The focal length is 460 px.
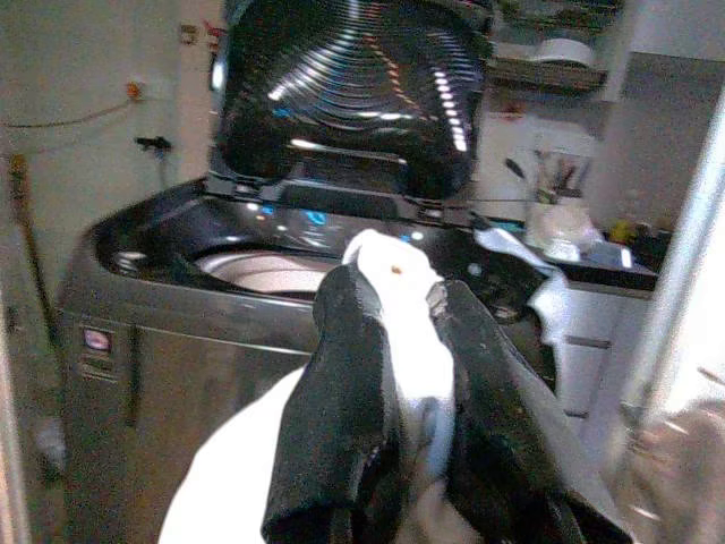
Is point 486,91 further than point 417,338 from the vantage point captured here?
Yes

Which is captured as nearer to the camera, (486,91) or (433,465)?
(433,465)

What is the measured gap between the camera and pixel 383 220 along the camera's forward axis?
2.748ft

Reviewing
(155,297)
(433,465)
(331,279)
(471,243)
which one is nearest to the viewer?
(433,465)

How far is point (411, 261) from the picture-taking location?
10.1 cm

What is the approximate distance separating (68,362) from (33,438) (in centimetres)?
14.1

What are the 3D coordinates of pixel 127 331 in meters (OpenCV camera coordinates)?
(-0.241, 0.068, 0.473)

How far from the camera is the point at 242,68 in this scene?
766mm

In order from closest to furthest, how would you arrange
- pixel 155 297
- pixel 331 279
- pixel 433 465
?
pixel 433 465 < pixel 331 279 < pixel 155 297

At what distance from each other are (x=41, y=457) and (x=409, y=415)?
66.3cm

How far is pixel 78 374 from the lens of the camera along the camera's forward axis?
1.604 feet

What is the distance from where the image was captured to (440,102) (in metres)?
0.797

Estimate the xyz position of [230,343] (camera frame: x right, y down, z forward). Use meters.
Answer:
(-0.133, 0.080, 0.470)

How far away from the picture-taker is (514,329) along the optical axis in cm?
49.6

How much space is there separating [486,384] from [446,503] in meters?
0.017

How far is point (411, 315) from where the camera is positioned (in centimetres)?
8.1

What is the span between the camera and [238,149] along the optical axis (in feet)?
2.621

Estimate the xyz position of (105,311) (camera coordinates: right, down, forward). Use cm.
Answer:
(-26.2, 4.7, 47.1)

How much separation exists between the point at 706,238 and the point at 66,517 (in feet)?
2.427

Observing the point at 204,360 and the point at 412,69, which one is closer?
the point at 204,360

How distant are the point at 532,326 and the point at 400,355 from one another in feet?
1.532

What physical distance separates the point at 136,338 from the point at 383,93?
0.552 meters

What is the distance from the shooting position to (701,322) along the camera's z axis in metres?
0.392
